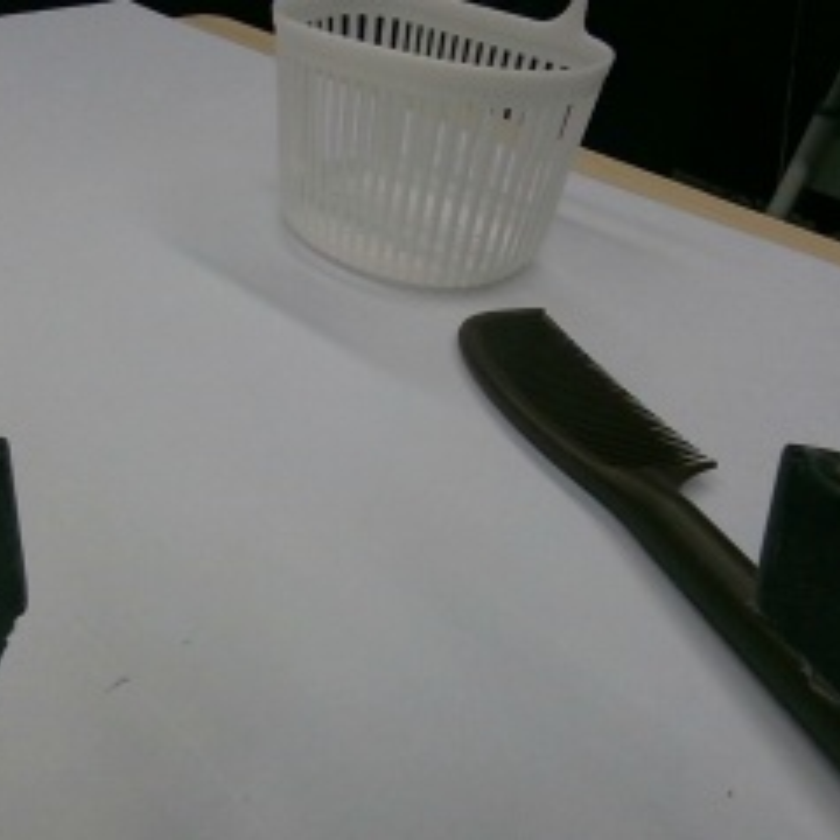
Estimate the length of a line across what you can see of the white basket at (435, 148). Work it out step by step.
Physical size ≈ 12.4 cm
Edge pixels: (278, 145), (579, 145)
Apparent size = 579 - 278 = 301 px
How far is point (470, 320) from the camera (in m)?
0.306
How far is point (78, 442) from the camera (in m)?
0.244
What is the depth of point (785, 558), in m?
0.079
